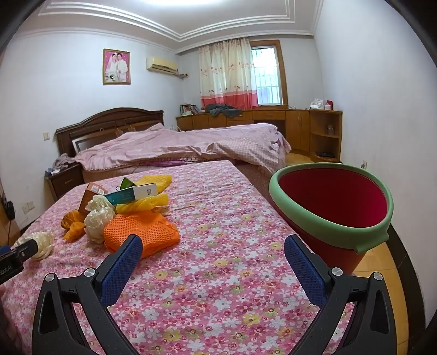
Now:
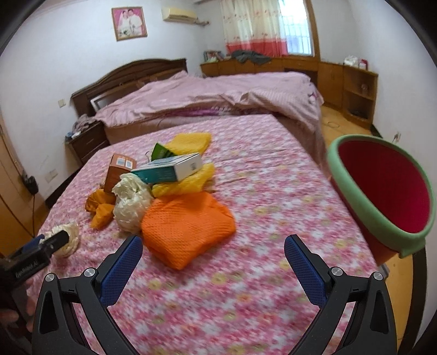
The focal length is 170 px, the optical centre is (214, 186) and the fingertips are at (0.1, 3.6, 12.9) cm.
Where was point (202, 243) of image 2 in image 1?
[149, 244]
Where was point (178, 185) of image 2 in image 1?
[135, 203]
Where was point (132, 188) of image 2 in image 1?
[101, 204]
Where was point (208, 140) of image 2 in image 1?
[169, 181]
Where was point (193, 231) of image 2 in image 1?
[143, 236]
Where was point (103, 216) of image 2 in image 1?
[76, 231]
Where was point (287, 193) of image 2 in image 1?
[227, 214]
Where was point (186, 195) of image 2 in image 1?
[141, 212]
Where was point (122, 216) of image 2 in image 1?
[90, 222]
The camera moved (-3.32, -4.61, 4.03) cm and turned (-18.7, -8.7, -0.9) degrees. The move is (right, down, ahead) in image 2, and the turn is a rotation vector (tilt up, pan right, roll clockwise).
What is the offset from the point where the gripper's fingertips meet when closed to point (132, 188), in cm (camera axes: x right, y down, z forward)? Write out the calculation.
In image 1: (101, 204)
Lens distortion: too large to triangulate
Depth by eye ≈ 17.5 cm
Right of the camera ≈ -9.3 cm
Down from the camera ≈ 0.1 cm
From the fingertips = (right, down, depth) − fingertips = (-9.3, 0.1, 17.5) − (0.1, 3.6, 12.9) = (-9.4, -3.5, 4.6) cm
Would closing now pinch that exact spot? no
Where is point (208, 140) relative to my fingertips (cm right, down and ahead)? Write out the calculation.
In image 1: (169, 181)
Lens distortion: too large to triangulate
Depth by eye ≈ 31.9 cm
Right of the camera ≈ -1.2 cm
Down from the camera ≈ -8.9 cm
From the fingertips = (right, down, depth) − fingertips = (-1.2, -8.9, 31.9) − (0.1, 3.6, 12.9) = (-1.3, -12.5, 19.0) cm
Would closing now pinch that exact spot? no
